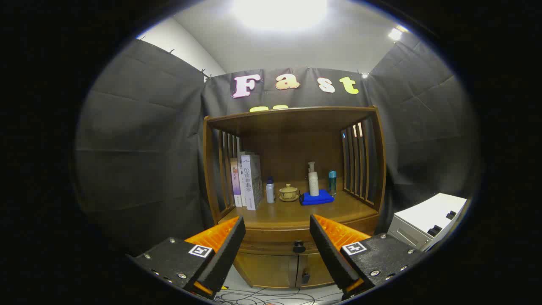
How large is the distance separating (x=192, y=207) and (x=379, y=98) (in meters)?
2.050

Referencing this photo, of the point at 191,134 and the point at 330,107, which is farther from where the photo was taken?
the point at 191,134

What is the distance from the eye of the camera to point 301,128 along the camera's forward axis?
590mm

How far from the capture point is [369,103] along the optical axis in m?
1.169

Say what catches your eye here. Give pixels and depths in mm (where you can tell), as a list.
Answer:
- books (247, 181): 500 mm
- cabinet doors (279, 269)
- drawer (277, 240): 350 mm
- white box (427, 220)
- dark knob (299, 246)

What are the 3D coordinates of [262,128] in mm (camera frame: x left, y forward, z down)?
(50, 560, -137)

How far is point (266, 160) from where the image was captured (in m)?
0.711

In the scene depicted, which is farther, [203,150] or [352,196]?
[352,196]

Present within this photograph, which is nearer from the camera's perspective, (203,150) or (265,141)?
(203,150)

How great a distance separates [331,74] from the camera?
125.2 centimetres

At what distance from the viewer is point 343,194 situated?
60.2 cm

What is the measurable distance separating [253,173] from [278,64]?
298.1 cm

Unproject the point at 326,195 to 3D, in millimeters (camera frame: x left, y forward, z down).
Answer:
(-233, 570, 190)

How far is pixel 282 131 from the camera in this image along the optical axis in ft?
2.097

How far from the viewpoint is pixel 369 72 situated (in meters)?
1.022

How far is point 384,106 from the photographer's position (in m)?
0.959

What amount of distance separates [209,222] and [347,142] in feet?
3.708

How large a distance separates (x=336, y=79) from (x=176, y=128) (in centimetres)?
170.7
